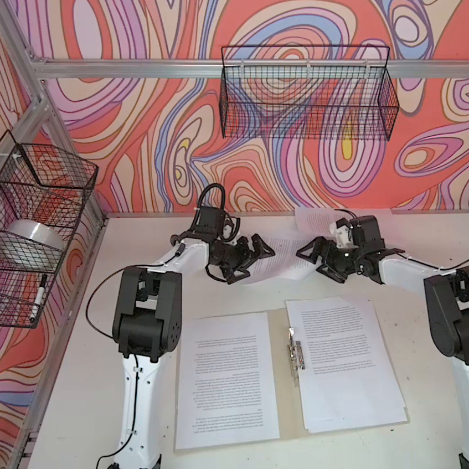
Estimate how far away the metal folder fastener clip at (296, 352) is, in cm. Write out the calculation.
Opposite edges: (292, 326), (299, 378)
Physical span ≈ 11.4 cm
Apparent span = sqrt((299 - 292)^2 + (378 - 326)^2) = 52 px
Focal length ≈ 410 px
Depth = focal length * physical span / apparent span = 410 * 11.4 / 52 = 89.9 cm
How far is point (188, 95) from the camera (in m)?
0.989
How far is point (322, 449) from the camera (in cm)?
82.4
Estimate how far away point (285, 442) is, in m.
0.827
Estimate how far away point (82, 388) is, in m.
0.895
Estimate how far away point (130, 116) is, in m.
1.024
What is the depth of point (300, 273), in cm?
106.6
